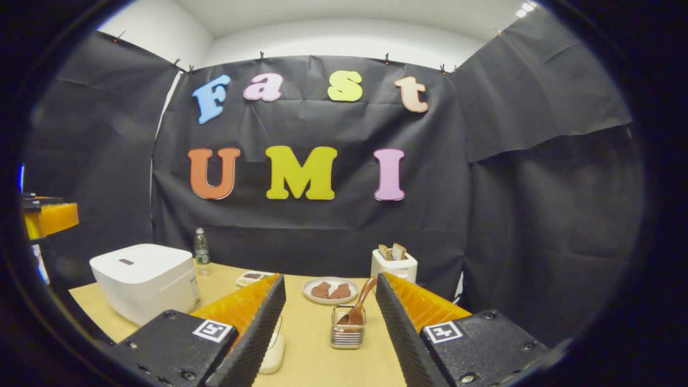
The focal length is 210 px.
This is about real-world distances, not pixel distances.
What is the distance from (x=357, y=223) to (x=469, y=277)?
0.74 meters

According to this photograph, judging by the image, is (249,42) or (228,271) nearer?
(228,271)

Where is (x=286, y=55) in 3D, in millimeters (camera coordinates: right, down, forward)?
(-361, -1055, 1081)

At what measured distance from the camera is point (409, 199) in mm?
1072

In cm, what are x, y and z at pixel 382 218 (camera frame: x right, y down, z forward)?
(19.7, 14.8, 106.2)

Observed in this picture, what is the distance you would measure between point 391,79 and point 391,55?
0.40 metres

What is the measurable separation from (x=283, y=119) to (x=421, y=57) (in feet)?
4.20

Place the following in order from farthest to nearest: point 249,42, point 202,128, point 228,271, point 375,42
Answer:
point 375,42
point 249,42
point 202,128
point 228,271

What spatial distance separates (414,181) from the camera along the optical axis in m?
1.08

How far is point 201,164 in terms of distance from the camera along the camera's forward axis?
89.6cm

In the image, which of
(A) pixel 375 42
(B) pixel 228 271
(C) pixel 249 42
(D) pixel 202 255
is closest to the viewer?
(D) pixel 202 255

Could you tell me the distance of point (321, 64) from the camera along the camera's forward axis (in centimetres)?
112.8

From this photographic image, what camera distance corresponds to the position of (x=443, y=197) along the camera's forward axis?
1065 millimetres

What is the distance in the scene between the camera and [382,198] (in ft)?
3.52

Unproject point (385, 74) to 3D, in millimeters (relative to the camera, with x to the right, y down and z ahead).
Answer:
(288, -885, 1165)

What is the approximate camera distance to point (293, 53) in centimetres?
109.5

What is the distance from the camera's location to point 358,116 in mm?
1106

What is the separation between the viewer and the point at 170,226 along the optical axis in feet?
2.70

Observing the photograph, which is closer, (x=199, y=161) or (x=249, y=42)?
(x=199, y=161)

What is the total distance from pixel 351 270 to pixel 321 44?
5.631 feet

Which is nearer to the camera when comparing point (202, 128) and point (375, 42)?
point (202, 128)

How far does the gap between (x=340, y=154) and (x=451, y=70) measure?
1.30 m

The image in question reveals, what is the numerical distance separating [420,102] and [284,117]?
0.83m
